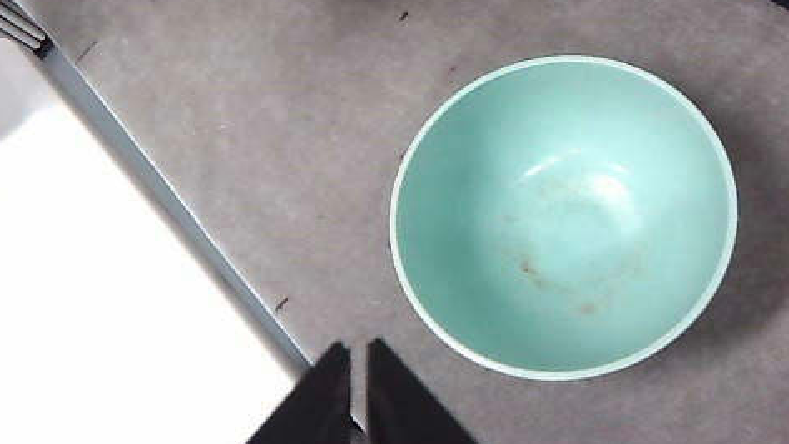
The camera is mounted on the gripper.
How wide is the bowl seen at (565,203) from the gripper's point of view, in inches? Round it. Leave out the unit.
5
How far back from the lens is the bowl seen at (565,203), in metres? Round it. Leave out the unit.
0.32
